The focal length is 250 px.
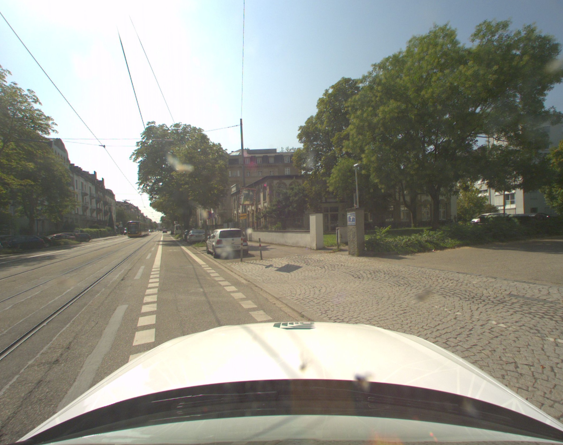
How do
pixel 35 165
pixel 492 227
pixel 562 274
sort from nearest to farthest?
pixel 562 274 → pixel 492 227 → pixel 35 165

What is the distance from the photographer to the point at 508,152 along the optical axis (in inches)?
529

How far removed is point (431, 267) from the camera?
7.19m

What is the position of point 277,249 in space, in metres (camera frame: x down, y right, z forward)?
(1.53, -0.19, 14.48)

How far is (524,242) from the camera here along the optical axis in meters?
12.0

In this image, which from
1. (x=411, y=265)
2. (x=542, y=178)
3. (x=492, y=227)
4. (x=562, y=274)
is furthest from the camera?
(x=542, y=178)

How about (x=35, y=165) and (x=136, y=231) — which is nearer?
(x=35, y=165)

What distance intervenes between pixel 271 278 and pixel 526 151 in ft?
65.3

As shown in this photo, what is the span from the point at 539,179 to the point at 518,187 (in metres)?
1.02

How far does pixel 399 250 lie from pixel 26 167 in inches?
1217

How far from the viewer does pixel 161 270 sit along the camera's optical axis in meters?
9.09

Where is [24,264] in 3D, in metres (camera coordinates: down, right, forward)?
(2.03, -12.33, 12.53)

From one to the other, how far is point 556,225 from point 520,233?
6549 millimetres

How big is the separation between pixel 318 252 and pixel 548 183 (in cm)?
1748

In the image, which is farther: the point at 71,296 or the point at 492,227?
the point at 492,227

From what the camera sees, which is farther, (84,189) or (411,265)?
(84,189)

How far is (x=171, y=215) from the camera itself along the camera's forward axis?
210 feet

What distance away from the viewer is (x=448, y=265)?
7104 millimetres

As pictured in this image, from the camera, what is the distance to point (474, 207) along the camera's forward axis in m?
44.6

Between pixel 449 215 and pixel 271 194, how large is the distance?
24.2 meters

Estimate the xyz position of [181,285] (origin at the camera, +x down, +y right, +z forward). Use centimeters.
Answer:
(163, -261, 666)

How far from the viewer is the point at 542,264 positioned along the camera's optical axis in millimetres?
6688

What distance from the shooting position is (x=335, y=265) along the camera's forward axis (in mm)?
8383
